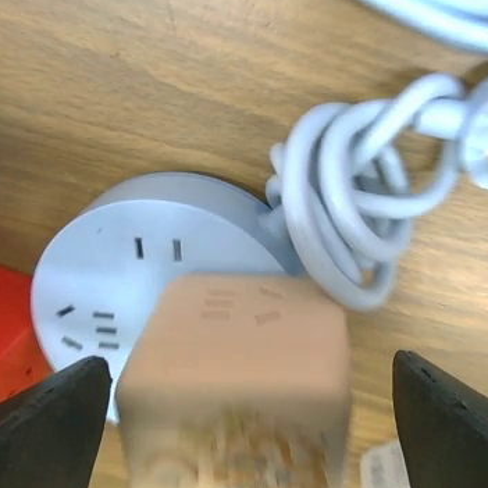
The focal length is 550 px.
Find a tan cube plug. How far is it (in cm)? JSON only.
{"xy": [232, 396], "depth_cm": 12.6}
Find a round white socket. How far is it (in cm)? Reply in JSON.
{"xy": [161, 227], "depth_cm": 17.3}
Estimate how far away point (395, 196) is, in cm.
16.8
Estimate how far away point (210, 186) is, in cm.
18.5
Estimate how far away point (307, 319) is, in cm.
14.9
